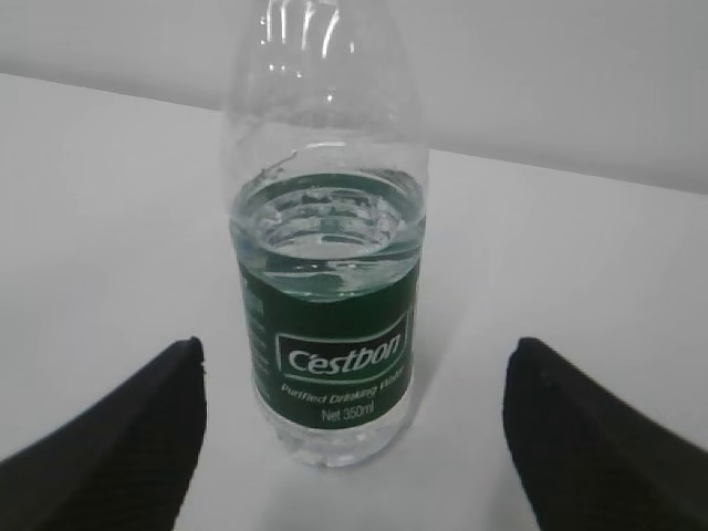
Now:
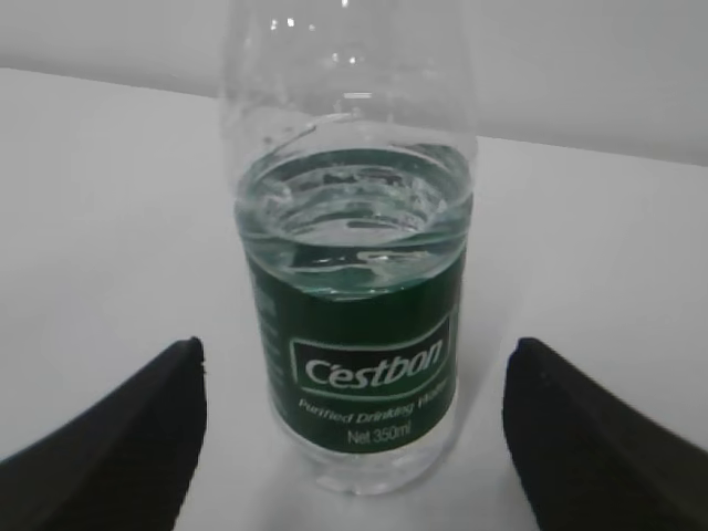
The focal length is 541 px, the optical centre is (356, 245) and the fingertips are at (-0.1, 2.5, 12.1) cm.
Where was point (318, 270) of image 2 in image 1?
[296, 275]
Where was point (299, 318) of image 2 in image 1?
[283, 316]
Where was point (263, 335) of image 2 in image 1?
[251, 330]
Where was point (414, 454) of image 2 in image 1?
[376, 429]
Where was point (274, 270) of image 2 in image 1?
[262, 275]
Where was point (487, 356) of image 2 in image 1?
[441, 347]
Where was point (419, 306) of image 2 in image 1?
[382, 307]
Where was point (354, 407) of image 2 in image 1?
[328, 390]
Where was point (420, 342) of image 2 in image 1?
[382, 336]
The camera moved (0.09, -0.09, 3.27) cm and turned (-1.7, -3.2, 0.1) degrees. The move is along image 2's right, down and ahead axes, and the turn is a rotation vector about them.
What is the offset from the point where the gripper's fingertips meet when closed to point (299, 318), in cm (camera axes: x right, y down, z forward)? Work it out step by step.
Same point in image 1: (283, 316)
Lens distortion: small, but the shift is too small to rely on once the turn is undone
Estimated depth ≈ 12.3 cm
Right of the camera = (x - centre x) · depth / focal length = (299 - 356) · 12.3 / 541 = -1.3 cm
Down from the camera = (y - centre y) · depth / focal length = (318 - 245) · 12.3 / 541 = 1.7 cm
Offset = (right, down, depth) - fingertips = (-1.3, 1.7, 12.3) - (-0.1, 2.5, 12.1) = (-1.2, -0.8, 0.2) cm
Between the fingers? maybe
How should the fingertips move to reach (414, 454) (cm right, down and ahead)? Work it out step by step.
Same point in image 1: (376, 429)
Lens distortion: small
With the camera's turn undone = (376, 429) rotated by (1.7, 3.2, -0.1) degrees = (406, 412)
Parallax in y = 412 - 454 = -42 px
Pixels from centre = 412 - 245 = 167 px
Depth = (focal length · move down - pixels from centre · move ahead) / parallax = (541 · (-0.09) - 167 · 3.27) / (-42) = (-48.69 - 546.09) / (-42) = -594.78 / (-42) = 14.2 cm
Right of the camera = (x - centre x) · depth / focal length = (414 - 356) · 14.2 / 541 = 1.5 cm
Down from the camera = (y - centre y) · depth / focal length = (454 - 245) · 14.2 / 541 = 5.5 cm
Offset = (right, down, depth) - fingertips = (1.5, 5.5, 14.2) - (-0.1, 2.5, 12.1) = (1.6, 3.0, 2.1) cm
Between the fingers? no
